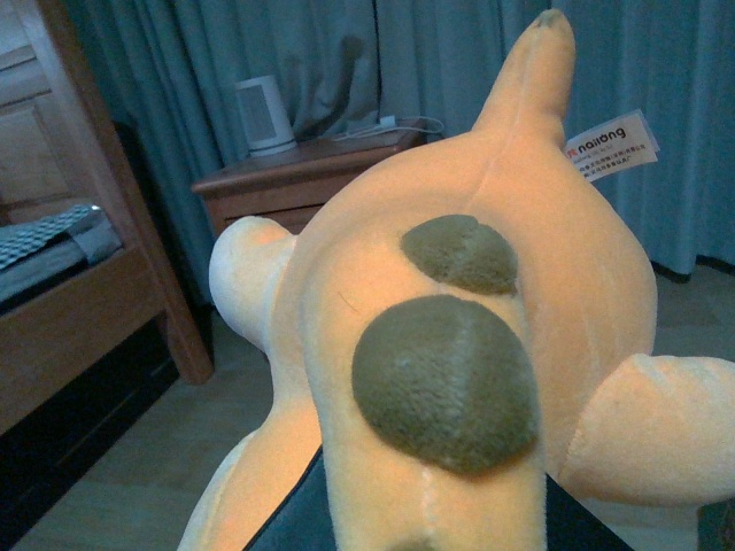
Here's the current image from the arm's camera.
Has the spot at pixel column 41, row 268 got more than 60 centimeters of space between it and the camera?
Yes.

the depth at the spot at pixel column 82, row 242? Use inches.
38.3 inches.

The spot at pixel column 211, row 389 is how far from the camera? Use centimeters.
120.0 centimeters.

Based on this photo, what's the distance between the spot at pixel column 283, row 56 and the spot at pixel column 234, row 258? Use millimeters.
1155 millimeters.

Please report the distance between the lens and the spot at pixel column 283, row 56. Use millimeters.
1160 millimeters.

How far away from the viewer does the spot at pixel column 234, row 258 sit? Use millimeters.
167 millimeters.

